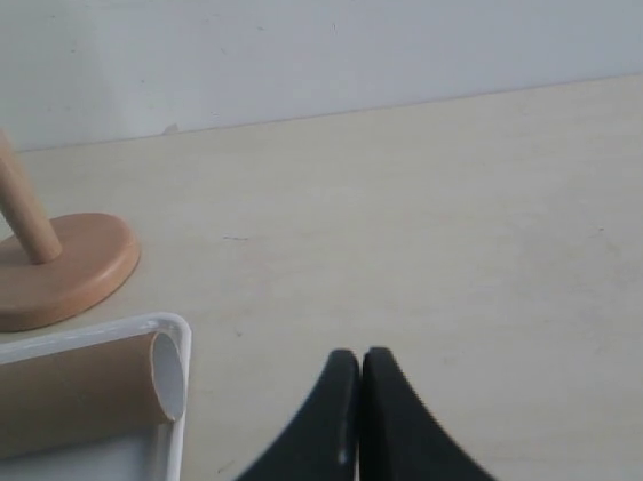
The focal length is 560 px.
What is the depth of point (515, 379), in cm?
32.7
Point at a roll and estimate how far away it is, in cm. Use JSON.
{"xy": [116, 387], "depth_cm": 29.2}
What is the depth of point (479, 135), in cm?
58.7
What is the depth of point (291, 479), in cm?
7.1
